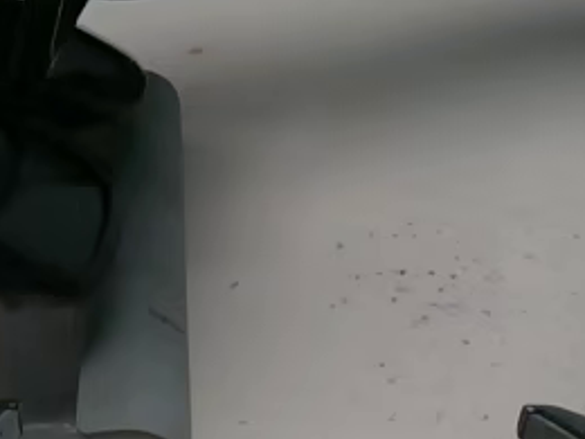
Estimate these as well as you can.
* **point [61, 329]/point [352, 133] closer to camera:** point [61, 329]
* **point [460, 52]/point [408, 316] closer to camera:** point [408, 316]
* **point [133, 140]/point [547, 5] closer to camera:** point [133, 140]
* **point [61, 383] z distance from camera:** 18.1 centimetres
